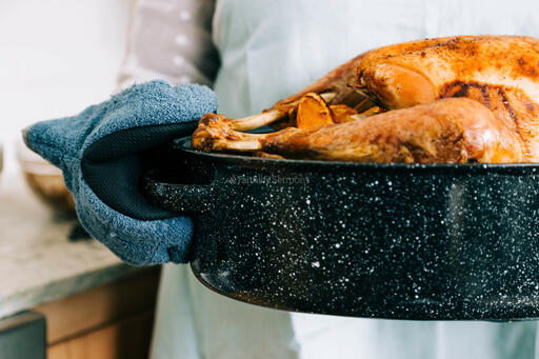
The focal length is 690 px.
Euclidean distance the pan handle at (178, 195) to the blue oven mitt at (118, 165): 7 cm
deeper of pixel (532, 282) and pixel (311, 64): pixel (311, 64)
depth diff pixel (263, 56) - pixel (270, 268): 38 cm
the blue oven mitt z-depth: 66 cm
